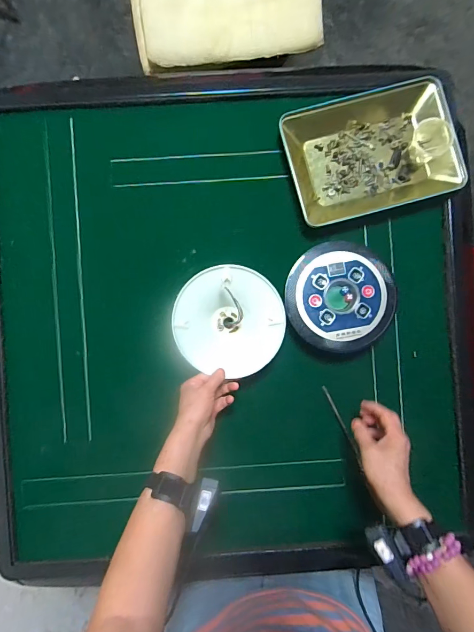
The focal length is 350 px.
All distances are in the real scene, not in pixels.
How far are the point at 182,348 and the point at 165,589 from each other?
0.339 meters

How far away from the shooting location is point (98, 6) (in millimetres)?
1422

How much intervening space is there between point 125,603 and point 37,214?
0.629 m

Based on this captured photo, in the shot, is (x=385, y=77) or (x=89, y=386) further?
(x=385, y=77)

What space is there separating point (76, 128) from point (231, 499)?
0.756m

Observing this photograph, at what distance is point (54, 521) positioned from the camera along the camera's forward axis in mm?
604

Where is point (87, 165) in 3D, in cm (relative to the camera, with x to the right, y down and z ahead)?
(-27.7, -27.5, 65.9)

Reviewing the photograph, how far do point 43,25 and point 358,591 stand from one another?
199.7 centimetres

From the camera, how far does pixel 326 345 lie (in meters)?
0.608

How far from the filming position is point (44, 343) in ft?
2.082

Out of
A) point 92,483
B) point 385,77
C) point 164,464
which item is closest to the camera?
point 164,464

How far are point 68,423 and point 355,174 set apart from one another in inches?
27.87

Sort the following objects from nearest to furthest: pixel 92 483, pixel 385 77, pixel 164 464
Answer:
1. pixel 164 464
2. pixel 92 483
3. pixel 385 77

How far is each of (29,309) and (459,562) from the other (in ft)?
2.490

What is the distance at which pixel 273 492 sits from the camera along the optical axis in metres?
0.658

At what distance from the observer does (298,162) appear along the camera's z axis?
672 millimetres

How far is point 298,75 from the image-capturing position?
88.2 cm

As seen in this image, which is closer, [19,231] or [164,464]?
[164,464]

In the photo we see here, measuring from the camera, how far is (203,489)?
17.79 inches

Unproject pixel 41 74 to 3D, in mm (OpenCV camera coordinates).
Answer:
(-697, -852, 1288)

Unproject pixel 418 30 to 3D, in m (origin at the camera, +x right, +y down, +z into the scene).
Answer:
(0.717, -1.125, 1.499)

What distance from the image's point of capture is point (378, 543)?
0.453 meters

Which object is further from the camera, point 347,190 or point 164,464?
point 347,190
